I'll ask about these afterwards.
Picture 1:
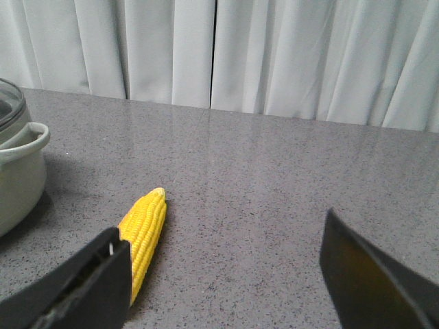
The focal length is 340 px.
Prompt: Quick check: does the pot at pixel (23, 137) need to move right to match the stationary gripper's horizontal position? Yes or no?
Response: Yes.

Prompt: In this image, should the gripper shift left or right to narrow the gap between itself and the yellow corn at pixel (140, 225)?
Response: Left.

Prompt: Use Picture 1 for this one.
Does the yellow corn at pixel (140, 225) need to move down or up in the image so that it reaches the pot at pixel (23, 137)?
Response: Up.

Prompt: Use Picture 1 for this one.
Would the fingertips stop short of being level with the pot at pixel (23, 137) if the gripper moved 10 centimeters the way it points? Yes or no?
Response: Yes.

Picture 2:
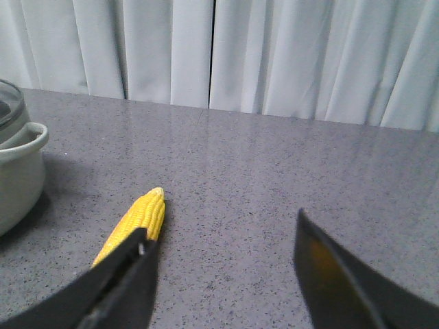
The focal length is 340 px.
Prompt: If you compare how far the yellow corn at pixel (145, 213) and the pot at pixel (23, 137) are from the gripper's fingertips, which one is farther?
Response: The pot.

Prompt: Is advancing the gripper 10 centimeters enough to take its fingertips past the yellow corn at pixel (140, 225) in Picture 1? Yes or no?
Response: No.

